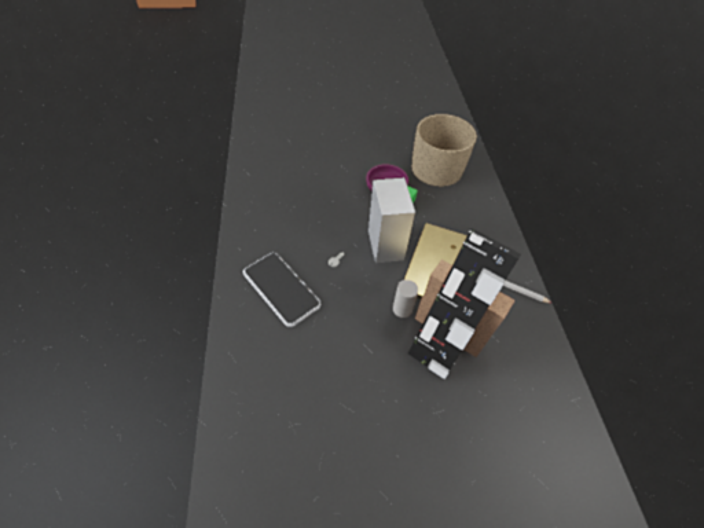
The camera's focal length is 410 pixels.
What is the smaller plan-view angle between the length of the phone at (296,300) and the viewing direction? 43°
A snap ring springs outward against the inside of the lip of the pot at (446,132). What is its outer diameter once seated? 118 mm
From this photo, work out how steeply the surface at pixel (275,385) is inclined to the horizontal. 0°
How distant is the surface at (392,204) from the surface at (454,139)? 351 mm
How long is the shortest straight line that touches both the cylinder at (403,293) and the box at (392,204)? 87 mm
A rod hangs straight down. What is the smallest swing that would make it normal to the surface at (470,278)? 69°
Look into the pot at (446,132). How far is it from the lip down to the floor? 91 mm
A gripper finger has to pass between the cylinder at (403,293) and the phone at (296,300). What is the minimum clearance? 129 mm
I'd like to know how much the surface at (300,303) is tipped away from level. 0°
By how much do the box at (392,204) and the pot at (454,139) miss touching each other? 152 mm
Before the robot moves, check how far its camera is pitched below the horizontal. 55°
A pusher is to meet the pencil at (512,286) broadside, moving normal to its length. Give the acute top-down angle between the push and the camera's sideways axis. 65°
